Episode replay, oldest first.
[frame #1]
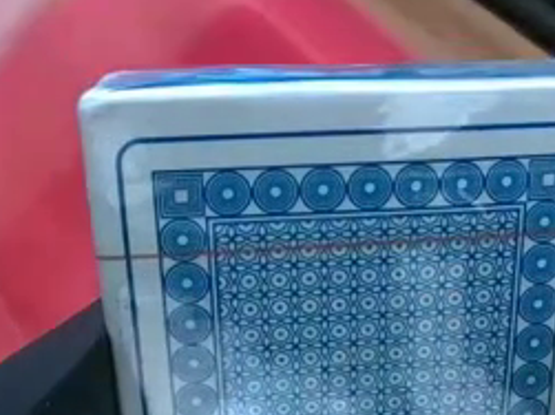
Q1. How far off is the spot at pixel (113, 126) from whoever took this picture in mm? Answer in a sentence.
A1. The spot at pixel (113, 126) lies at roughly 81 mm from the camera.

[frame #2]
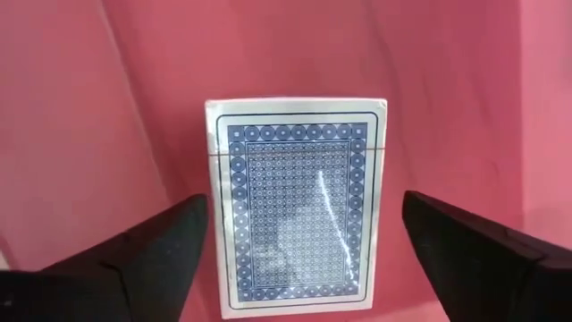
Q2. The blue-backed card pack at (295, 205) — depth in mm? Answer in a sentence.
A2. The blue-backed card pack at (295, 205) lies at roughly 111 mm from the camera.

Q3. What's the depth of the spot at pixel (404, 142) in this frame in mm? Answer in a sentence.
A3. The spot at pixel (404, 142) lies at roughly 134 mm from the camera.

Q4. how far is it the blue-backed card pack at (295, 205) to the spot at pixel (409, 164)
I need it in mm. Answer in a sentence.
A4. As the crow flies, the blue-backed card pack at (295, 205) to the spot at pixel (409, 164) is 62 mm.

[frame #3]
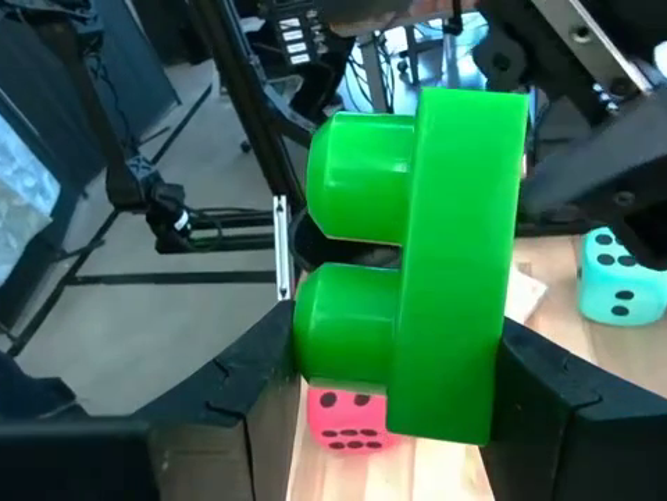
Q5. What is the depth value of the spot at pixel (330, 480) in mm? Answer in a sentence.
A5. The distance from the camera to the spot at pixel (330, 480) comes out to 458 mm.

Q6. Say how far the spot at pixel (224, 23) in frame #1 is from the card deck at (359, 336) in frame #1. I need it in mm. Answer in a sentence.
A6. Going straight from the spot at pixel (224, 23) in frame #1 to the card deck at (359, 336) in frame #1 covers 239 mm.

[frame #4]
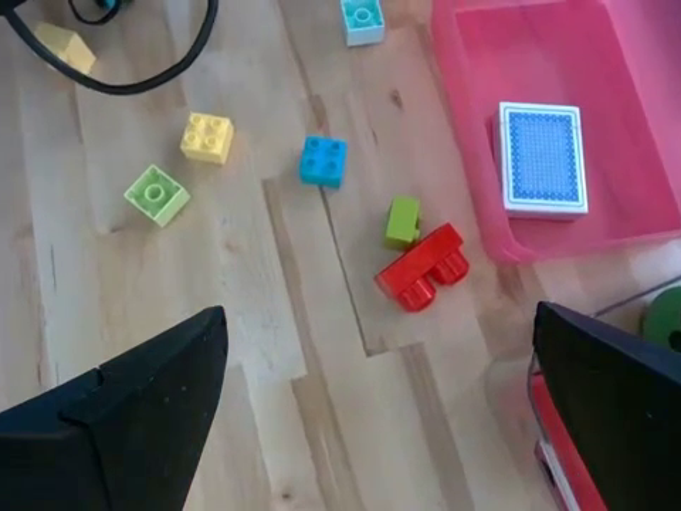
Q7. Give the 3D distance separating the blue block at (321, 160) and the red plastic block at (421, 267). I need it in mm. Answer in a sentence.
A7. From the blue block at (321, 160) to the red plastic block at (421, 267) it is 111 mm.

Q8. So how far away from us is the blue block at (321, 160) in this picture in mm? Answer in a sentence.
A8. Relative to the camera, the blue block at (321, 160) sits at a depth of 351 mm.

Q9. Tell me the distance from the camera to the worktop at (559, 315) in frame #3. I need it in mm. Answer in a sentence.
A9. Relative to the camera, the worktop at (559, 315) in frame #3 sits at a depth of 517 mm.

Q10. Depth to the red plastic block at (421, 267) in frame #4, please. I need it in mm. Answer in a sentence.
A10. The red plastic block at (421, 267) in frame #4 sits 321 mm from the camera.

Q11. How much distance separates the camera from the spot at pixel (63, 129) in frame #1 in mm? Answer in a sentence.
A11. The spot at pixel (63, 129) in frame #1 has a depth from the camera of 296 mm.

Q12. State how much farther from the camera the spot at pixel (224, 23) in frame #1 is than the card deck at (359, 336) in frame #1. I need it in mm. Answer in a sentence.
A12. The camera's distance to the spot at pixel (224, 23) in frame #1 is greater than its distance to the card deck at (359, 336) in frame #1 by 216 mm.

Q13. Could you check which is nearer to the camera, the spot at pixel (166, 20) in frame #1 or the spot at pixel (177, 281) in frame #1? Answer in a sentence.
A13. Comparing the spot at pixel (166, 20) in frame #1 and the spot at pixel (177, 281) in frame #1, the smaller distance from the camera belongs to the spot at pixel (177, 281) in frame #1.

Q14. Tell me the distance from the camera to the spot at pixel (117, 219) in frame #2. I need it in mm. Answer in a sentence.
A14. The spot at pixel (117, 219) in frame #2 sits 131 mm from the camera.

